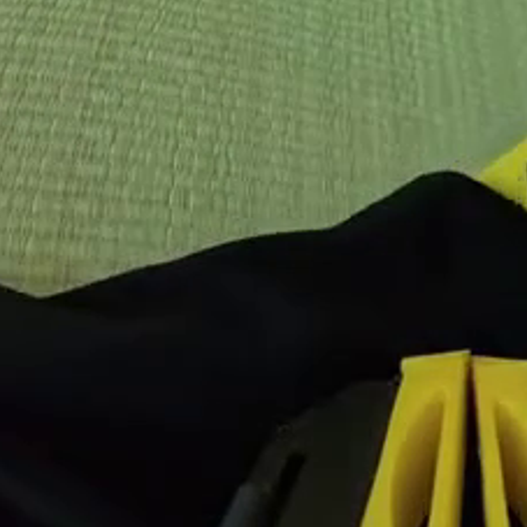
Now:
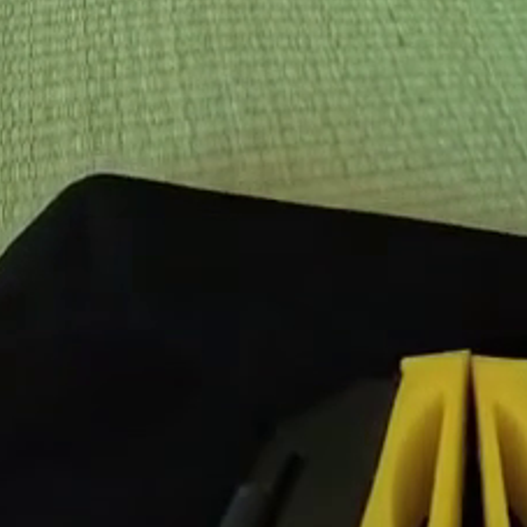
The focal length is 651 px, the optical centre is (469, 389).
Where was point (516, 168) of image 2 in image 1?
out of view
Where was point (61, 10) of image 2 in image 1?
[372, 36]
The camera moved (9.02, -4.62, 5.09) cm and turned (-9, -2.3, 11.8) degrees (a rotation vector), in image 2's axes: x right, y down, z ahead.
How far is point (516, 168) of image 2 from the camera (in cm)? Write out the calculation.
In image 1: out of view, so can't triangulate
Estimated depth ≈ 26.7 cm
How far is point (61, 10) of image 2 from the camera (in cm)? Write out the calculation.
In image 1: (372, 36)
Lens distortion: too large to triangulate
Estimated depth ≈ 20.4 cm
